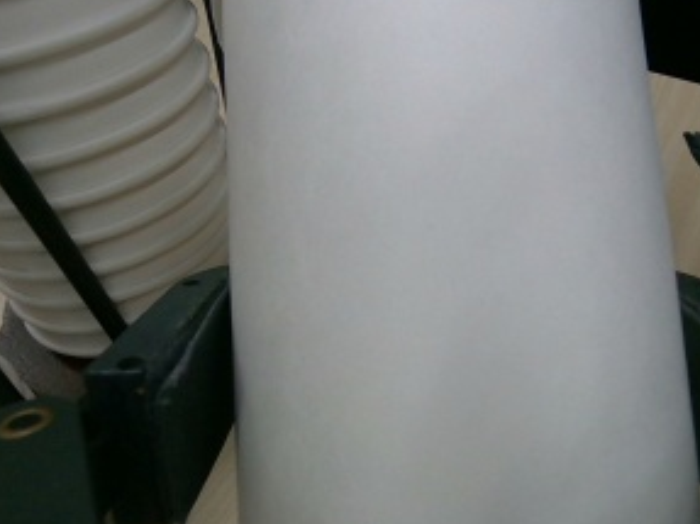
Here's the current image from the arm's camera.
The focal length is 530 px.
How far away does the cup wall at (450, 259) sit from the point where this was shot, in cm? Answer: Around 6.0 cm
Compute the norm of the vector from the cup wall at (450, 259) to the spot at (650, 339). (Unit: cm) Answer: Around 2.8 cm
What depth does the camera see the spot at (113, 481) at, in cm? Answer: Around 7.0 cm
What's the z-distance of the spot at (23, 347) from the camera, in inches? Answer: Around 8.0 in
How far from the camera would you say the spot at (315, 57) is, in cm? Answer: Around 6.5 cm
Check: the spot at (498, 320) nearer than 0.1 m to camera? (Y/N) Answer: Y
